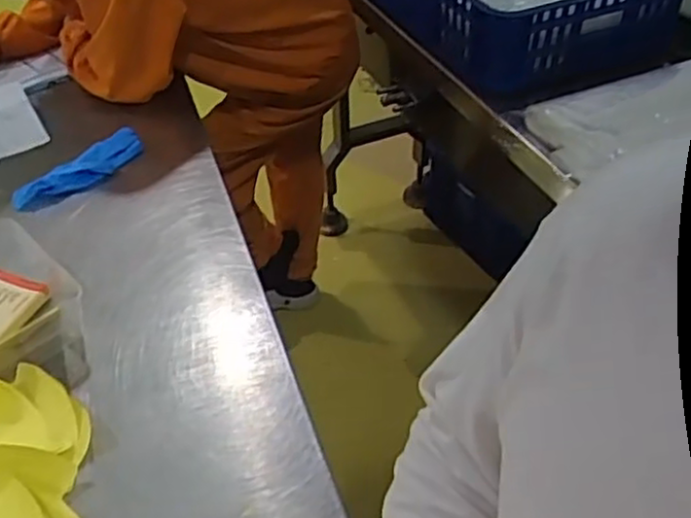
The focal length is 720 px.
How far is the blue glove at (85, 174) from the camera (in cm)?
105.1
